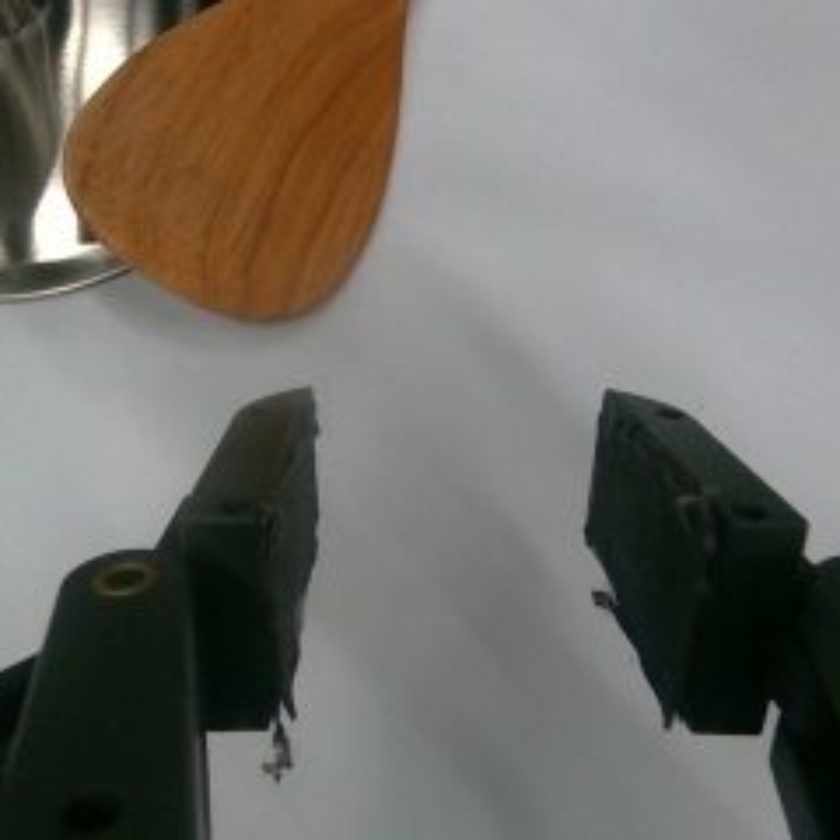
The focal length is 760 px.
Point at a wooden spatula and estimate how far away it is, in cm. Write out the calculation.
Location: (236, 131)
Endpoints: (68, 159), (390, 159)
Apparent size = 390 - 68 = 322 px
True size ≈ 8.3 cm
Depth = focal length * true size / apparent size = 760 * 8.3 / 322 = 19.6 cm
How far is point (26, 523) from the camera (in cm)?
17.8
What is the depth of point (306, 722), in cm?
16.9
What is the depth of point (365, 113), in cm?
21.2
